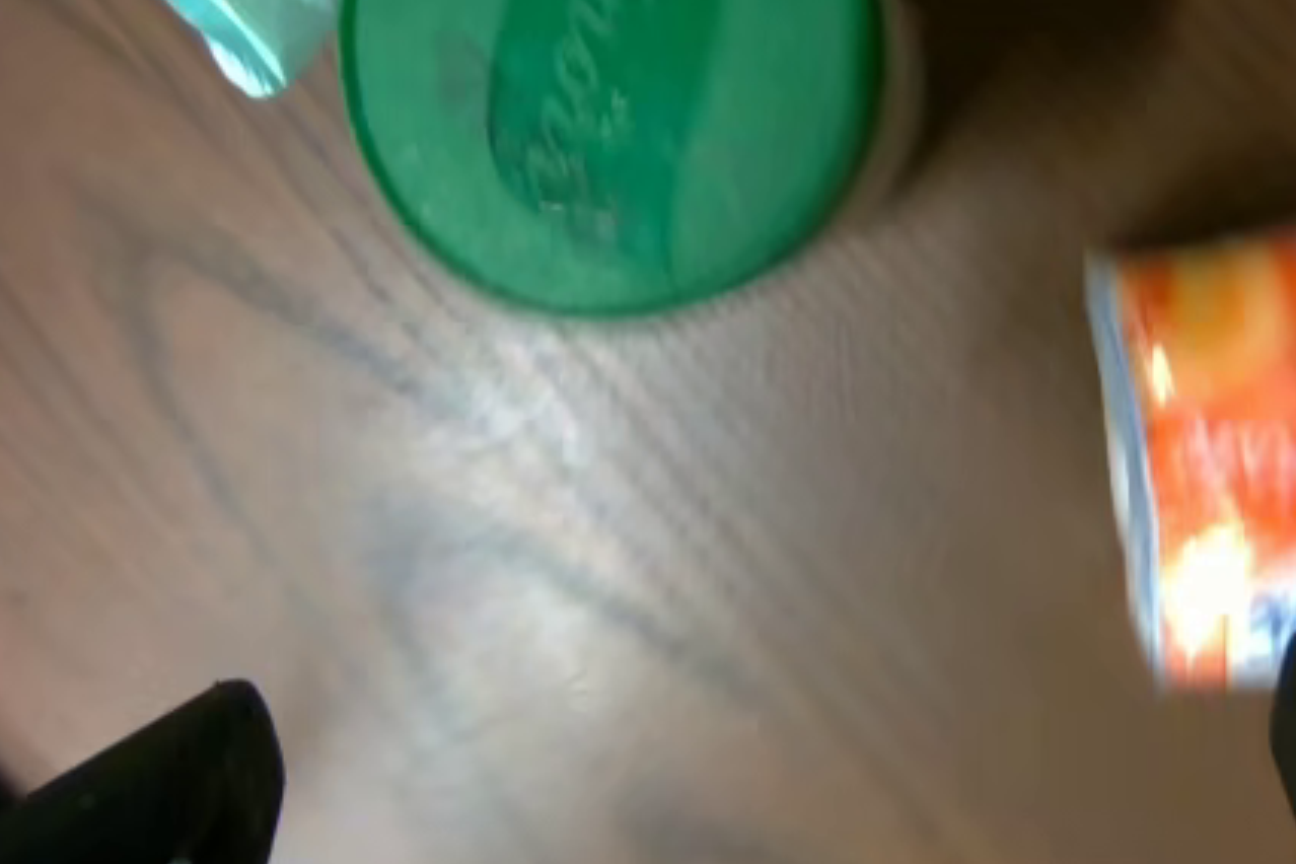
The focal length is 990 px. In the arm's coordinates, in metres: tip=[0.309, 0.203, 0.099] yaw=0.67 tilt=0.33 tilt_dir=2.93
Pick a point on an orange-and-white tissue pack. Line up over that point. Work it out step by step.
Orange-and-white tissue pack: pixel (1288, 336)
Spot straight below the gripper: (869, 459)
Offset right in the image ≈ 0.065 m
Offset up in the image ≈ 0.031 m
Image right, in the arm's axes = (cos(yaw), sin(yaw)) = (cos(0.67), sin(0.67)) = (0.784, 0.621)
Image up, in the arm's axes = (-sin(yaw), cos(yaw)) = (-0.621, 0.784)
Move = offset right * image right + offset up * image up = 0.065 * (0.784, 0.621) + 0.031 * (-0.621, 0.784) = (0.032, 0.065) m
New position = tip + move = (0.309, 0.203) + (0.032, 0.065) = (0.341, 0.268) m
Length of the move = sqrt(0.032^2 + 0.065^2) = 0.072 m
Lined up already (within 0.02 m)? 0.072 >= 0.02, so no
